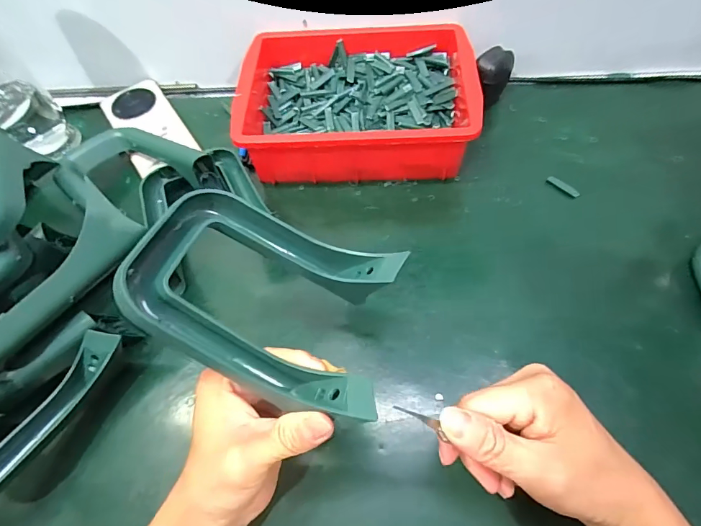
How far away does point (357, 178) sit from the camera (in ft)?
1.453

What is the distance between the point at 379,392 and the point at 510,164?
0.931 ft

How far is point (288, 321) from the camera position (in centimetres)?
38.4

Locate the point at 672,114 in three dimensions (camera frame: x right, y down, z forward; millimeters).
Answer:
(374, -173, 472)

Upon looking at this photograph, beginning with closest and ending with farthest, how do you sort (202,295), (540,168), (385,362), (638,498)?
(638,498)
(385,362)
(202,295)
(540,168)

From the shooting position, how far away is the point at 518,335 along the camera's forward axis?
351 millimetres

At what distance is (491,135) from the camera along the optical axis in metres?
0.467

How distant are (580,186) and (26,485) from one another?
56.5cm

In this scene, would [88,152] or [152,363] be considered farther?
[88,152]

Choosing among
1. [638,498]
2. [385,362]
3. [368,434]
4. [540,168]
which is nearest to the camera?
[638,498]

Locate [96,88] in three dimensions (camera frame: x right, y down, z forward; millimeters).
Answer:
(-346, -238, 554)

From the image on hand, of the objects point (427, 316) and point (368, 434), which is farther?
point (427, 316)

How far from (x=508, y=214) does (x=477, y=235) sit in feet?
0.136

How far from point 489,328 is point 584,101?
32.0cm

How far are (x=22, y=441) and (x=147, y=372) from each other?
0.092 metres

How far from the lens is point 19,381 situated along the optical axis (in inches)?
12.73

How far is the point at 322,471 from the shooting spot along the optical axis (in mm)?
309

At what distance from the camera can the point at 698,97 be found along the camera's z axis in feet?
1.579

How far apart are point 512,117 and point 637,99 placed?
154 mm

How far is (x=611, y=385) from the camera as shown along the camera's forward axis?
331 millimetres

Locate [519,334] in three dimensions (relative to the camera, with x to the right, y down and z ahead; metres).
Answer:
(0.146, 0.062, 0.351)

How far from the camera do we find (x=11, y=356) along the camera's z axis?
30.7 cm
